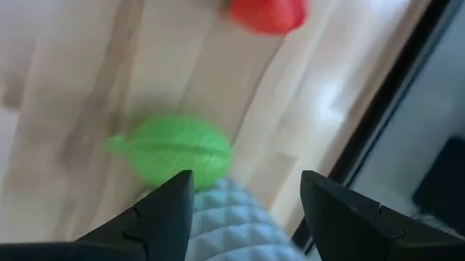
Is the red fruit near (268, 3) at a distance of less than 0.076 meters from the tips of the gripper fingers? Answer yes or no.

No

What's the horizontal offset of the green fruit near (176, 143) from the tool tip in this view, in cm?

4.1 left

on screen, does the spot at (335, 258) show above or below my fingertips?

Below

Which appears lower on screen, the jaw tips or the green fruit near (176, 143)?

The jaw tips

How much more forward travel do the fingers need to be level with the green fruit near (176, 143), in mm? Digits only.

58

